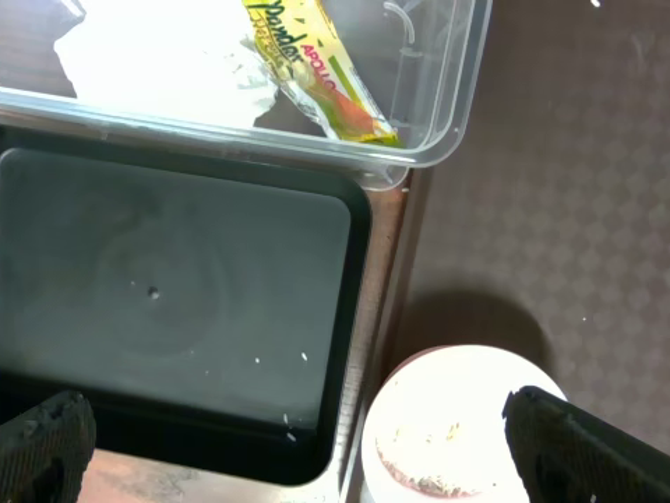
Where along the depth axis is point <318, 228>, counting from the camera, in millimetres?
300 mm, roughly.
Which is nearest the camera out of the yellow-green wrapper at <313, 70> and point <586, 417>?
Going with point <586, 417>.
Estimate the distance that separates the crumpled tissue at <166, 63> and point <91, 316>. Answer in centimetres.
Straight line: 17.6 cm.
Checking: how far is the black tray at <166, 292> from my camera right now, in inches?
11.8 in or so.
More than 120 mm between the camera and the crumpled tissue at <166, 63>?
yes
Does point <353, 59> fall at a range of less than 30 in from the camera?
yes
